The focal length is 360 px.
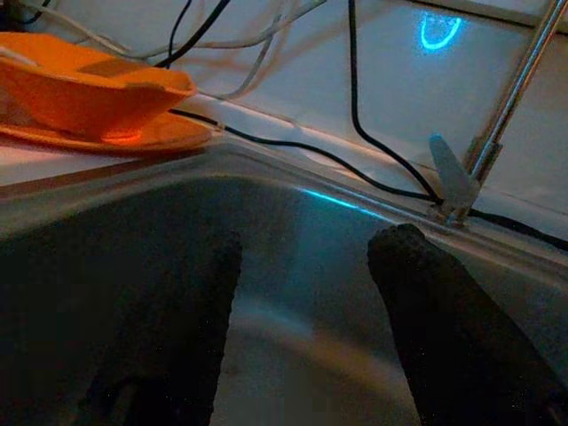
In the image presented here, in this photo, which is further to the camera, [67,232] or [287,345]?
[287,345]

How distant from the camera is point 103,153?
28.2cm

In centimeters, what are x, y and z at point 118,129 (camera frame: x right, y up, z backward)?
(-14.2, 6.8, -30.6)

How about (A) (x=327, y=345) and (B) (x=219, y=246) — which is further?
(A) (x=327, y=345)

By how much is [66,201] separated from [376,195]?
0.967ft

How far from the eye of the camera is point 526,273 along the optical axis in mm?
309

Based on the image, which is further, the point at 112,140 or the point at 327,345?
the point at 327,345

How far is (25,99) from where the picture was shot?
0.27 metres

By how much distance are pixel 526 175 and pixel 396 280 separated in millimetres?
374

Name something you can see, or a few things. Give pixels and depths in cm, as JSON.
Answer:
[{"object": "tap stem", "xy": [515, 98], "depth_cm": 31.3}]

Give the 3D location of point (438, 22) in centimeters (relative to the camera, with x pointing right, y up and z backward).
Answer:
(15.5, 18.5, -35.5)

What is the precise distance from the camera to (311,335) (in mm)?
382

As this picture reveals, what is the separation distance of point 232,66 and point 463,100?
26.7cm

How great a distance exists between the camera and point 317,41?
399mm

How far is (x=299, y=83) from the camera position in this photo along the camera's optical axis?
16.69 inches

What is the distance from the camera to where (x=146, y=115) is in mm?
304

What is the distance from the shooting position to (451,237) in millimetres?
334

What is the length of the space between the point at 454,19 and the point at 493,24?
0.04 metres
